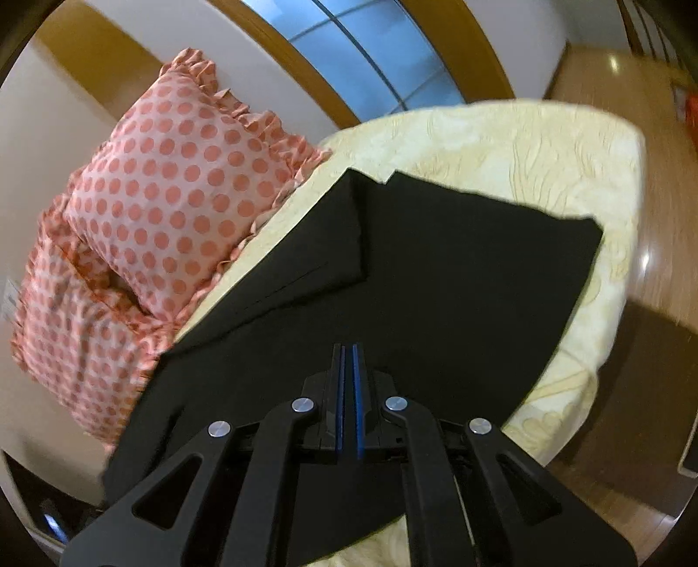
[request] Not the pixel distance, the real one: how far is point (486, 329) from point (318, 68)?
[reply] 108.2 cm
[request] Not the pixel distance, the real one: how far is point (521, 162) from point (201, 362)?
[reply] 34.8 cm
[request] Not the pixel distance, the real one: how far is point (461, 324) from point (325, 401)?
[reply] 7.6 cm
[request] Compute the depth difference, point (521, 162) minus point (325, 401).
[reply] 6.8 cm
